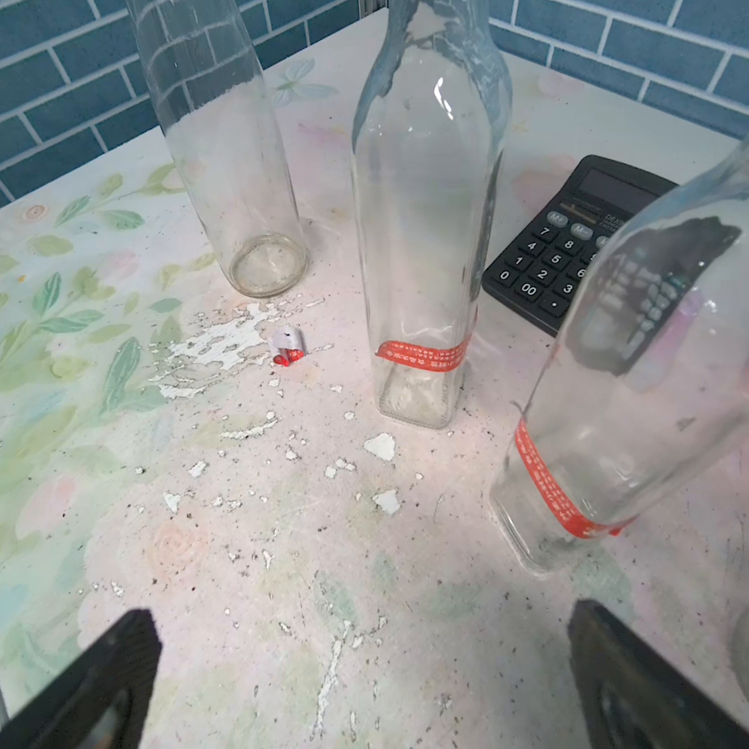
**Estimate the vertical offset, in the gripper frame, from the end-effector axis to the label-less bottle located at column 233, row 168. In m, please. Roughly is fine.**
Up: 0.07 m.

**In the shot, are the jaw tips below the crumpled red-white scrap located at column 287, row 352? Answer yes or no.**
Yes.

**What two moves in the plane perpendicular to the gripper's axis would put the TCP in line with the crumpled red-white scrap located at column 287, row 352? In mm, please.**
Left: 53 mm, down: 55 mm.

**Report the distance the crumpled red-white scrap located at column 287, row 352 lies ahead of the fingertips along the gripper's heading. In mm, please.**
254 mm.

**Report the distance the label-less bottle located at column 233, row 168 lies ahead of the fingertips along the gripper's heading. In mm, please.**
260 mm.

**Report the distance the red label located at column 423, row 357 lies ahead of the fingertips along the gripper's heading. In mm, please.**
158 mm.

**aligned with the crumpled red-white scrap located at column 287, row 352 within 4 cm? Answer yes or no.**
No.

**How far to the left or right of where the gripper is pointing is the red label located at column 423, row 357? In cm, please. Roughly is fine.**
Right: 4 cm.

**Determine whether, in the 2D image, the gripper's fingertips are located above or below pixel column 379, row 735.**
Above.

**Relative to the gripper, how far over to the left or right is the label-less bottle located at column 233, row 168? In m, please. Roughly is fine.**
Left: 0.08 m.

